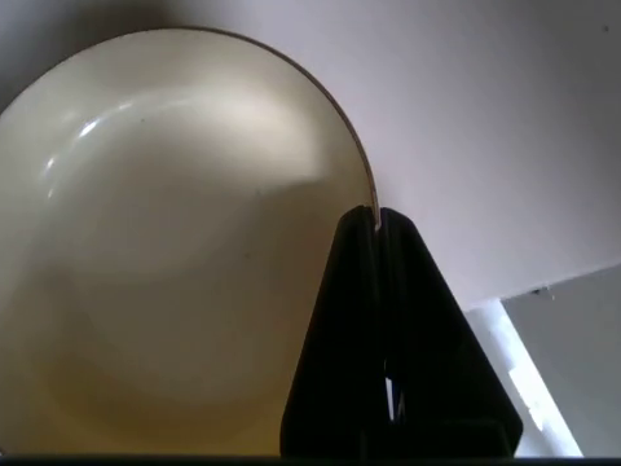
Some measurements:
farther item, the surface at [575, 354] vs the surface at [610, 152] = the surface at [575, 354]
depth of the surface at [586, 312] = 0.299 m
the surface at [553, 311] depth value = 0.354 m
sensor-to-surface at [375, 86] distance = 0.189 m
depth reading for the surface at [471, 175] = 0.181 m
